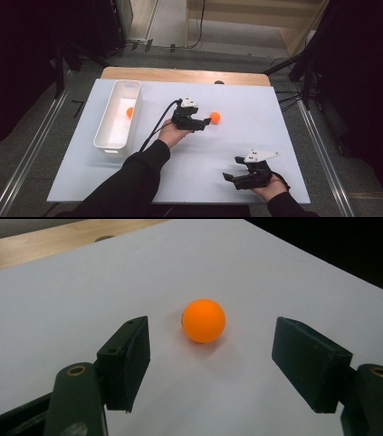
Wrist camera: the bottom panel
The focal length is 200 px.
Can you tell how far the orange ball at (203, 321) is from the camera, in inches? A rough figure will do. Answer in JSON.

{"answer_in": 7}

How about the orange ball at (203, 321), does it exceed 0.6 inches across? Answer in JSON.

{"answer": true}

